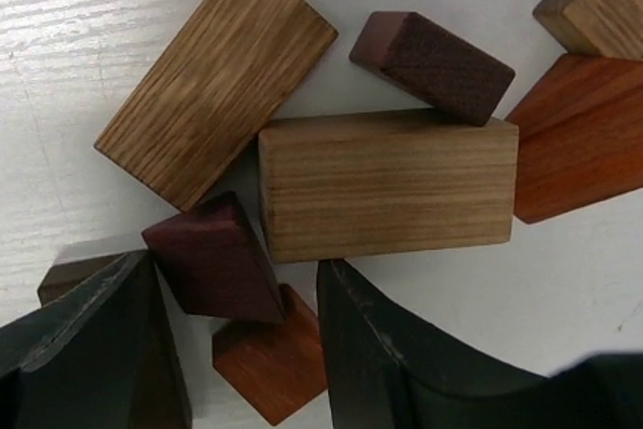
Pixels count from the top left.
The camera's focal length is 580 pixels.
> Identify which of the dark maroon wedge at (216, 265) and the orange-red wedge at (615, 139) is closer to the gripper's fingertips.
the dark maroon wedge
> Where the dark brown block at (158, 388) is the reference, is the orange-red wedge at (615, 139) right or left of it in the photo?
right
> Horizontally in the image, is the tan bar at (385, 184) on the left or the right of the dark maroon wedge at (216, 265)?
right
> in this photo, which way does the reddish-brown cube at (277, 364) have to slide to end up at the dark brown block at (158, 388): right or left?
left
> In image coordinates, must the reddish-brown cube at (277, 364) move up or down to reach the orange-red wedge at (615, 139)?
up
